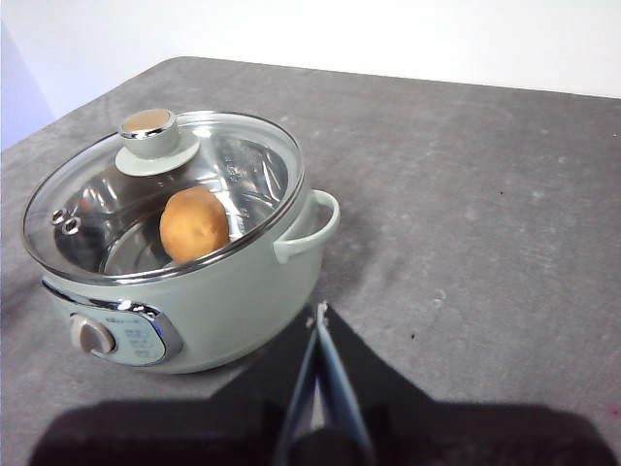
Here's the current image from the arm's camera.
How much further away from here is the surface at (173,106) than the surface at (300,169)?
450 mm
Check whether the distance from the camera to the surface at (573,229) exceeds 880 mm. True or false?
false
the depth at the surface at (126,292)?
304 mm
